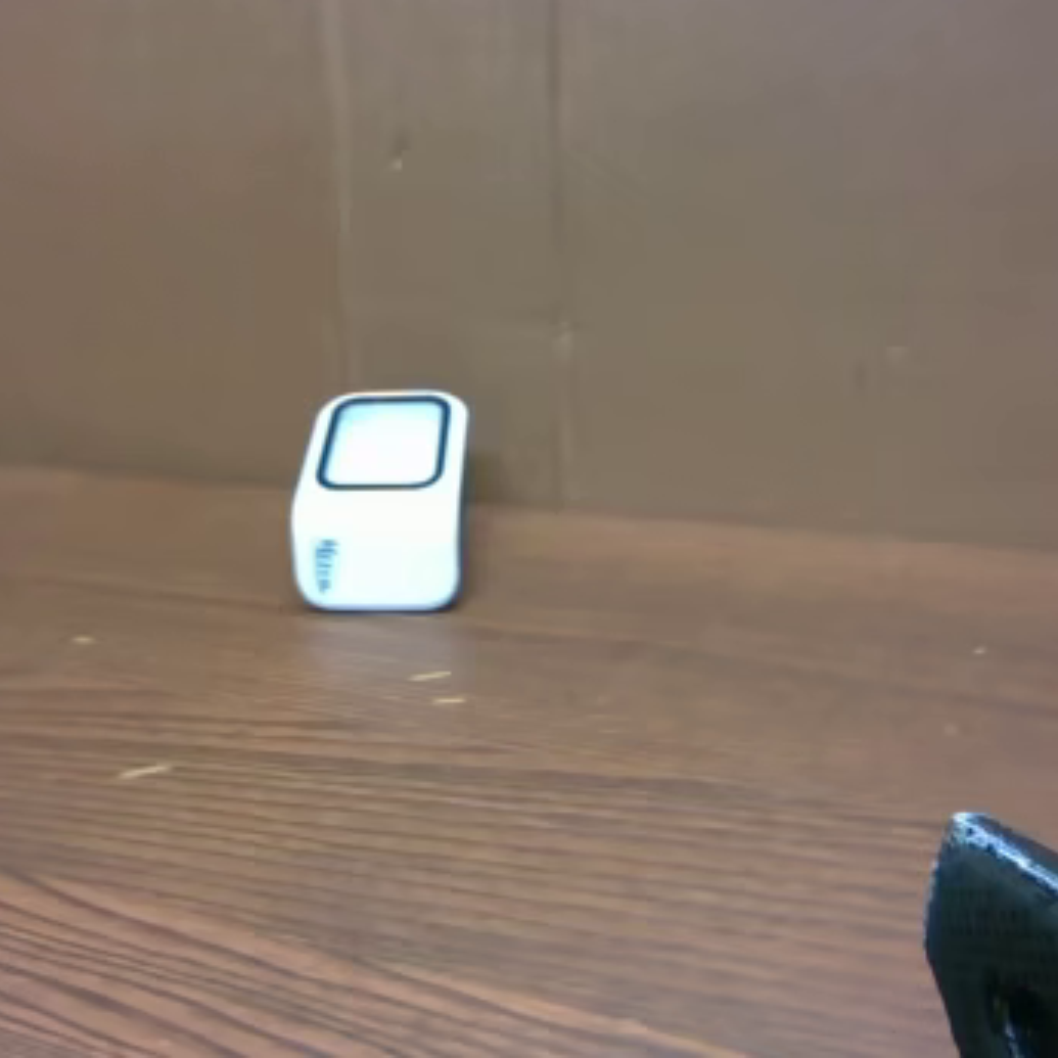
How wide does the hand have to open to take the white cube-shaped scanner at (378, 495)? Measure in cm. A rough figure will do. 9 centimetres
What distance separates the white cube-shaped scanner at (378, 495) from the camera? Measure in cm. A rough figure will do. 54 centimetres
